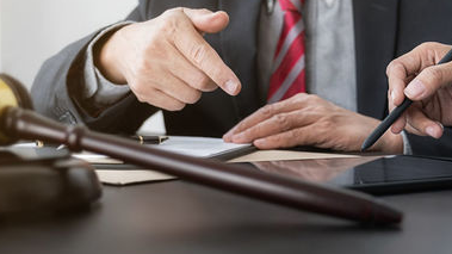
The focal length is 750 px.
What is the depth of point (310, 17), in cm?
114.0
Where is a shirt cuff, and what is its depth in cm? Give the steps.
Pixel: (97, 79)
Endpoints: (100, 106), (103, 30)
Apparent span = sqrt((103 - 100)^2 + (106 - 30)^2) = 76 px
Real span: about 9.1 cm
Depth = focal length * real span / apparent span = 750 * 9.1 / 76 = 89.8 cm
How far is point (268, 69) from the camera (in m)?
1.119
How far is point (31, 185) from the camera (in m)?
0.380
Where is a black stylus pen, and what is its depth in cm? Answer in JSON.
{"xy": [409, 101], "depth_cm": 68.1}
